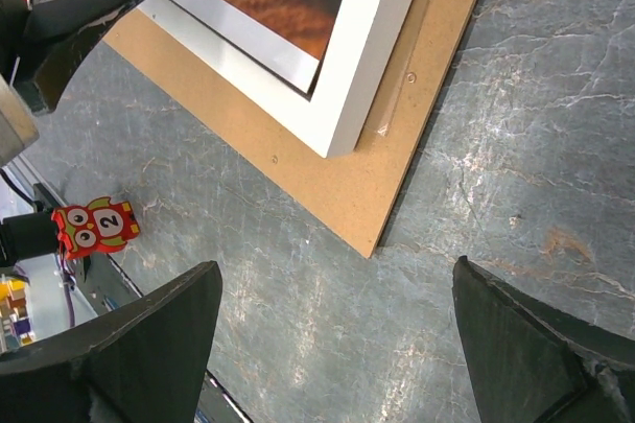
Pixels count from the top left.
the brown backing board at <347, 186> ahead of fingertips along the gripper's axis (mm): 88
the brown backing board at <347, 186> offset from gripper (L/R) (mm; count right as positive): 5
